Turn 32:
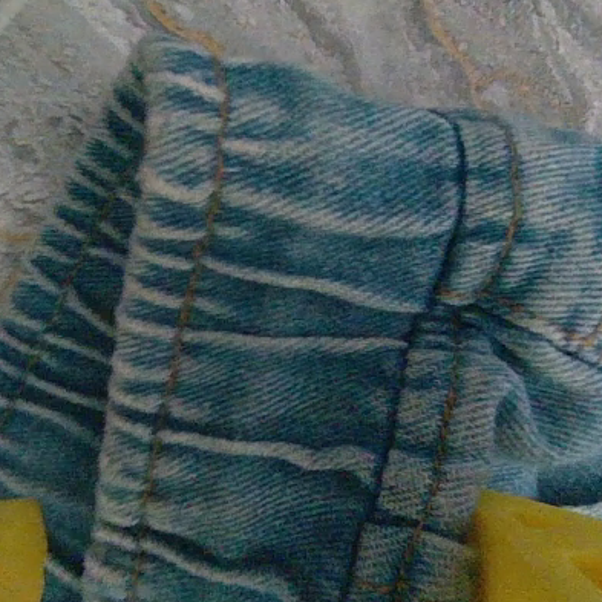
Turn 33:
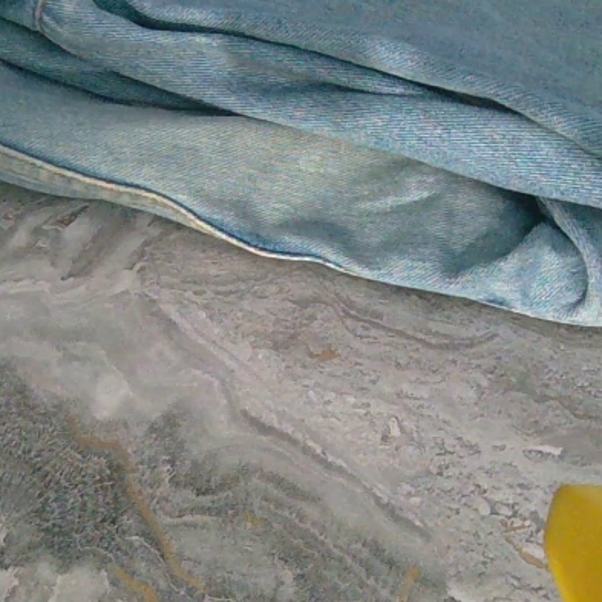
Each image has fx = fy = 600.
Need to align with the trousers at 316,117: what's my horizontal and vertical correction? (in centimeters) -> 2.4 cm right, 4.2 cm up.
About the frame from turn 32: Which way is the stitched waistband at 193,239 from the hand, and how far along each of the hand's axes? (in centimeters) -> 0.7 cm left, 4.3 cm up, 1.1 cm forward.
